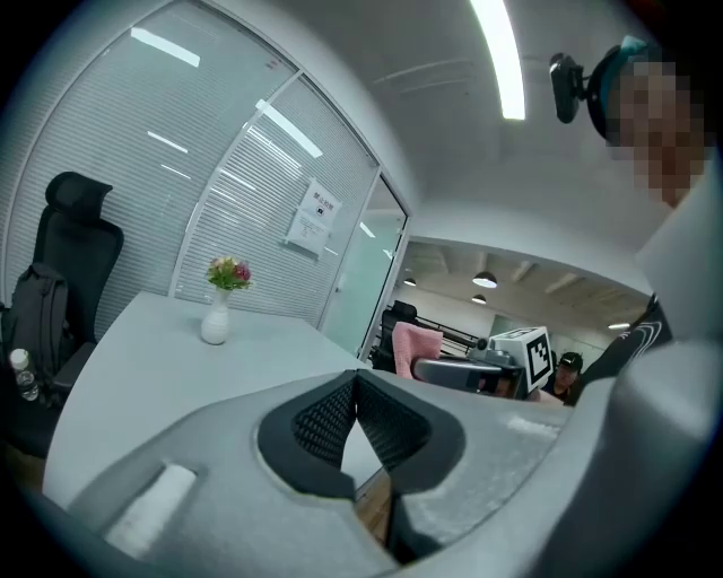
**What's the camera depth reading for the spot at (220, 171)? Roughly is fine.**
about 67 centimeters

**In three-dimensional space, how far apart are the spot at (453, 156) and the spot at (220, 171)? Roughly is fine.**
about 320 centimeters

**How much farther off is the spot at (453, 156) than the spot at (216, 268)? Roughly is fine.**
about 177 centimeters

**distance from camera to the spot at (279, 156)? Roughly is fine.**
about 90 centimeters

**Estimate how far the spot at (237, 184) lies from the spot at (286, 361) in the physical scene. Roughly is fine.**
about 99 centimeters

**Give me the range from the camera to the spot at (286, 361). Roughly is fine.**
about 60 centimeters

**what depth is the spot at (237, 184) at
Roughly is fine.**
about 77 centimeters

